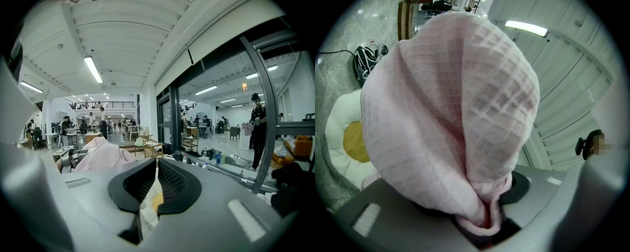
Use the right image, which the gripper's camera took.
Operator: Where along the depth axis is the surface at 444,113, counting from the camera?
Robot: 11.0 cm
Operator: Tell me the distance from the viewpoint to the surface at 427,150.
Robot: 8.4 cm
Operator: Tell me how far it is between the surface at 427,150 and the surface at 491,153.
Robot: 8.0 cm
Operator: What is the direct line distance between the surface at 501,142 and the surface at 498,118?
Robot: 2.7 cm
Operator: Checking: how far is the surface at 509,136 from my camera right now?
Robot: 7.5 cm
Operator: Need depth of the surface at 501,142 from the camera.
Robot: 7.7 cm
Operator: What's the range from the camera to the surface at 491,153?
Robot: 8.4 cm
